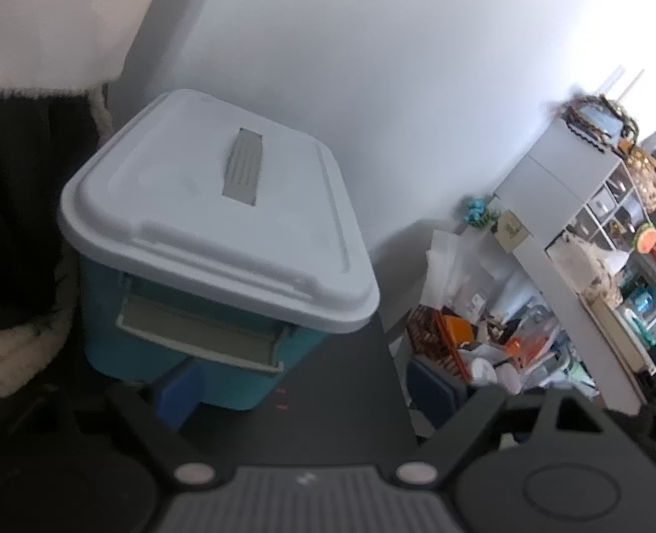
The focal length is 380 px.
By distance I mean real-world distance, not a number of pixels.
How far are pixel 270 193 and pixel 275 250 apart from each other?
74 millimetres

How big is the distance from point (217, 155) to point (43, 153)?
14.5 cm

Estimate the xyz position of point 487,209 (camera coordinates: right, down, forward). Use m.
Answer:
(0.320, -0.114, 0.716)

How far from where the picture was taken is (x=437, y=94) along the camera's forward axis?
22.93 inches

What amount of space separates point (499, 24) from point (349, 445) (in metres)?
0.67

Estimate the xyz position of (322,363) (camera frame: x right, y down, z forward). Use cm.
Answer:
(-0.6, 11.2, 43.6)

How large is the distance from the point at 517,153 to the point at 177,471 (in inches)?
30.39

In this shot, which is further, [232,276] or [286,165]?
[286,165]

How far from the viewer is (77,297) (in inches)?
11.39

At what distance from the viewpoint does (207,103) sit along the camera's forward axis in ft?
1.31

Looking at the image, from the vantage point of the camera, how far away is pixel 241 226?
0.771ft

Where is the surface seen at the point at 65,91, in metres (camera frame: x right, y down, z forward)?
(-0.177, -0.122, 0.196)

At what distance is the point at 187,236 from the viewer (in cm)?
20.3

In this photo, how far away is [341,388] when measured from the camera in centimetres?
42.1

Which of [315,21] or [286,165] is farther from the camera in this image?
[315,21]

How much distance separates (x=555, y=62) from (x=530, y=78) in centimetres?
6.9

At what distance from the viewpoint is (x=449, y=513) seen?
4.9 cm

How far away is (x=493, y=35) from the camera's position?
51.5cm

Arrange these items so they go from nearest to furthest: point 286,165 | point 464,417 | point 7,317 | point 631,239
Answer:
point 464,417, point 7,317, point 286,165, point 631,239

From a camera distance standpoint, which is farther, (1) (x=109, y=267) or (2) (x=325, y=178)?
(2) (x=325, y=178)

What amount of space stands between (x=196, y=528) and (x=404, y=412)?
0.42 metres

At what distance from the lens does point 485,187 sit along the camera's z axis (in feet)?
2.32

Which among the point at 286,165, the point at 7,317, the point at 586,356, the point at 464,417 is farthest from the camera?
the point at 586,356
